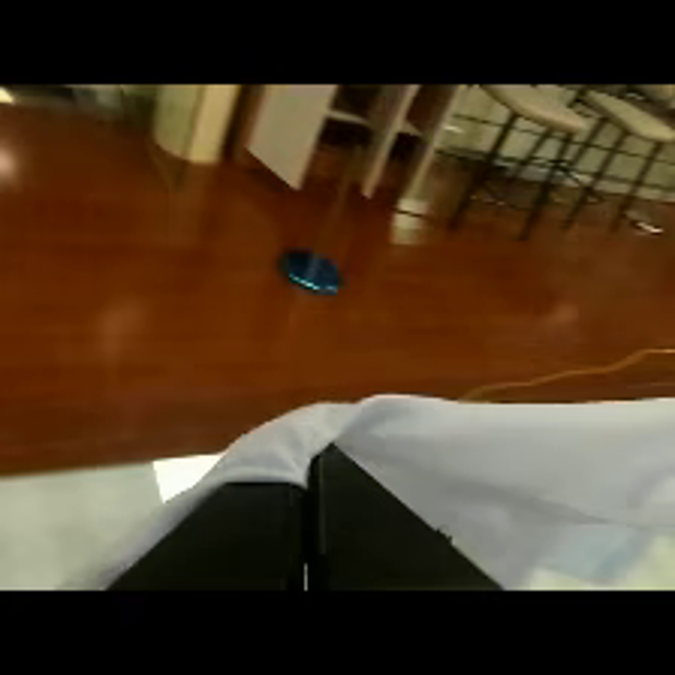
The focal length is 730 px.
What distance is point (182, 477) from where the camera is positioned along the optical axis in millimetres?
795

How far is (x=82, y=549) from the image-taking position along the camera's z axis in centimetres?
69.1

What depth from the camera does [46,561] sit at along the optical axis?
66.8 cm

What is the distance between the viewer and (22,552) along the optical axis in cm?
66.6

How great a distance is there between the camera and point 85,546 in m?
0.69

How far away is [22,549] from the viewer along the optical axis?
0.67m
